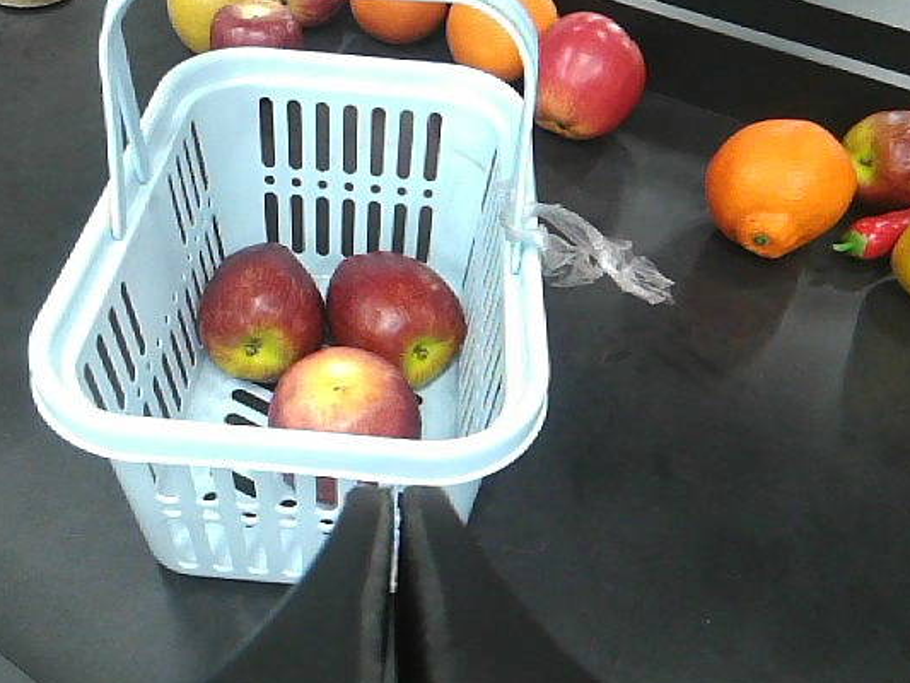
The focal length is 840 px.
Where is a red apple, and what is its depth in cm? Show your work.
Pixel: (591, 64)
Edges: (589, 138), (595, 13)
Apparent size = √((595 - 589)² + (138 - 13)²) = 125 px
Real size ≈ 9.4 cm
Depth = focal length · real size / apparent size = 840 · 9.4 / 125 = 63.2 cm
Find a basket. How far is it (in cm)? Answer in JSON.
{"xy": [333, 157], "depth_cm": 50.7}
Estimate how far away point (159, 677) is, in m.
0.385
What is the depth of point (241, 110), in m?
0.485
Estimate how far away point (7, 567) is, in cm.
41.7
